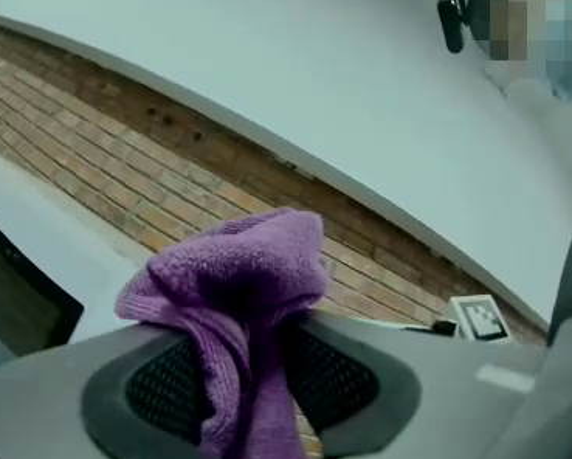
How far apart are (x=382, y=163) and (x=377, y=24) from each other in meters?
0.825

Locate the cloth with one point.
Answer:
(247,366)

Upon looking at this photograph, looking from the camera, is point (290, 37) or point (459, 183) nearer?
point (290, 37)

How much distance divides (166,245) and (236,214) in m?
0.221

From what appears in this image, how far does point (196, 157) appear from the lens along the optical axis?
0.667 meters

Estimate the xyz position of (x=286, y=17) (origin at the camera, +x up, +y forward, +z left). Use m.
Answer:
(0.827, 0.712, -0.036)

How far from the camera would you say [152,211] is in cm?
60.6

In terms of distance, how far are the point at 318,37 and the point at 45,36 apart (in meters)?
1.147

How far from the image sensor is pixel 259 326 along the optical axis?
10.4cm

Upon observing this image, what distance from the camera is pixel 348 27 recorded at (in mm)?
808

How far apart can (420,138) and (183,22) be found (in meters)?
0.955

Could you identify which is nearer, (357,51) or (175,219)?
(175,219)

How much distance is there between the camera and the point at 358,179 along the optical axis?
66.1 cm

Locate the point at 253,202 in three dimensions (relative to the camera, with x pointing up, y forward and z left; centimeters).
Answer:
(8.1, 70.3, 9.7)

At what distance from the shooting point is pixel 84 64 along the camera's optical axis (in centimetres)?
57.0

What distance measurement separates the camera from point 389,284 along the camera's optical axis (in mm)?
804

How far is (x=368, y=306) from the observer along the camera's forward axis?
30.17 inches
